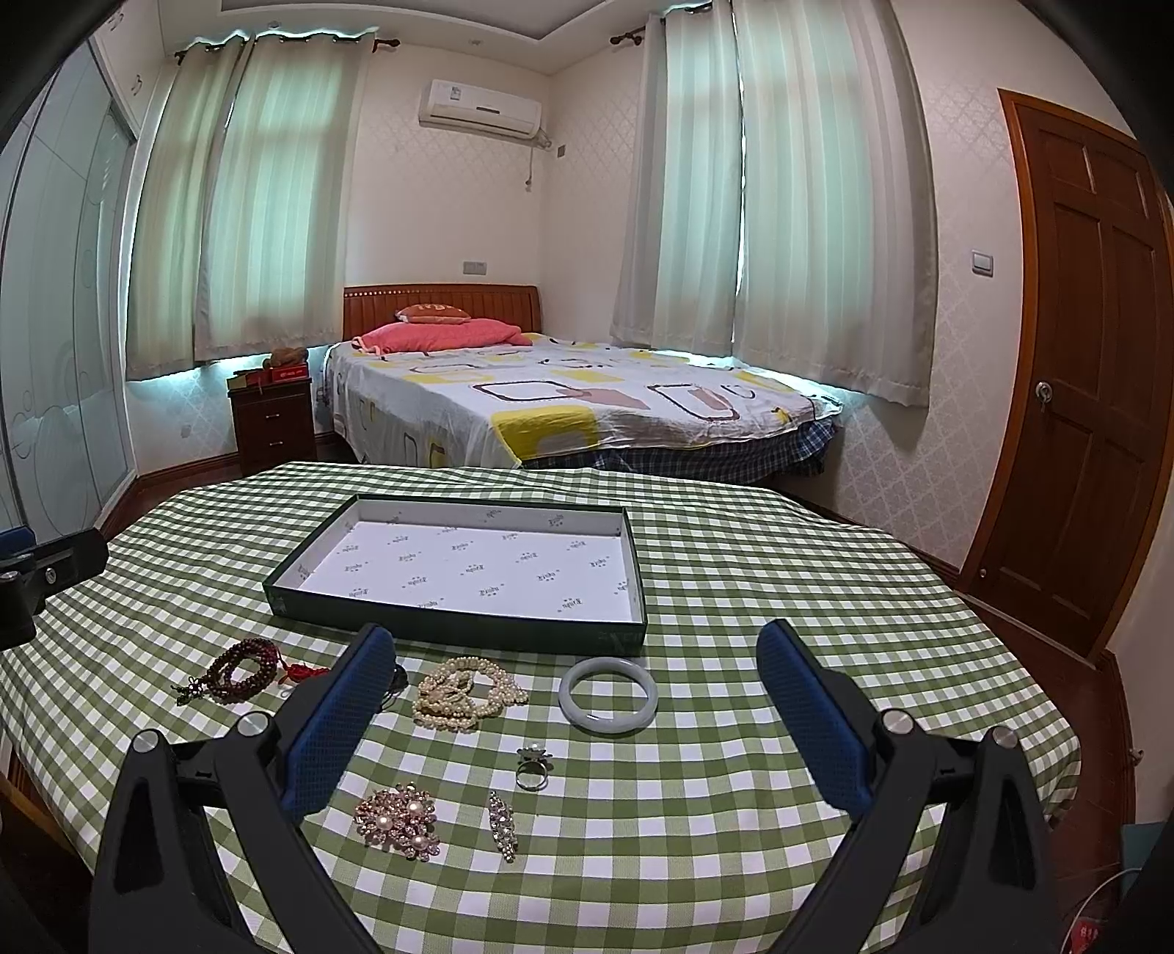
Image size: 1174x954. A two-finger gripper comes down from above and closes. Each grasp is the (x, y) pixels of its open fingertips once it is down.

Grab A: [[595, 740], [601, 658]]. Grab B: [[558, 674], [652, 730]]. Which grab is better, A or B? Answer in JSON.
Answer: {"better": "B", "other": "blocked"}

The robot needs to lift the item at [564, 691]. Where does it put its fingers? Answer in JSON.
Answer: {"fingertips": [[544, 688], [670, 704]]}

